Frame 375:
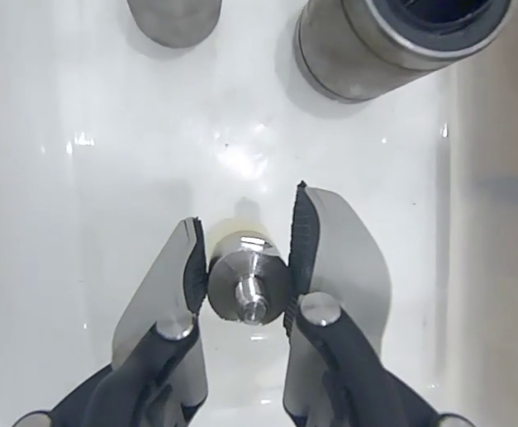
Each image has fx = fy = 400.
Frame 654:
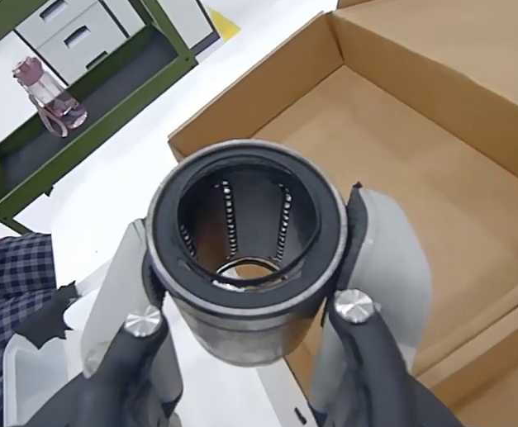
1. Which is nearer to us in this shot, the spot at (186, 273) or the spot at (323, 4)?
Going with the spot at (186, 273).
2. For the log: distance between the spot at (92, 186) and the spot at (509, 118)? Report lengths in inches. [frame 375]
My estimate is 6.8 inches.
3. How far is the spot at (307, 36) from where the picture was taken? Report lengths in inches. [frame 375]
The spot at (307, 36) sits about 6.0 inches away.
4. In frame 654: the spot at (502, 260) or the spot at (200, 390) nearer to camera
Pretty sure it's the spot at (502, 260).
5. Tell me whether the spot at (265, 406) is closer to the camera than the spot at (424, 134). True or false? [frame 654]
true
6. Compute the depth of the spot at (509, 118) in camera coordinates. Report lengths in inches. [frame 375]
It's about 6.0 inches away.
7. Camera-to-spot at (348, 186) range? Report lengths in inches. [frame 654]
Around 13.9 inches.
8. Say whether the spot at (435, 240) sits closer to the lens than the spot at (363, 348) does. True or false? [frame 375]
false
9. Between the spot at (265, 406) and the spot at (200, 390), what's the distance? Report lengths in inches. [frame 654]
Just about 2.5 inches.
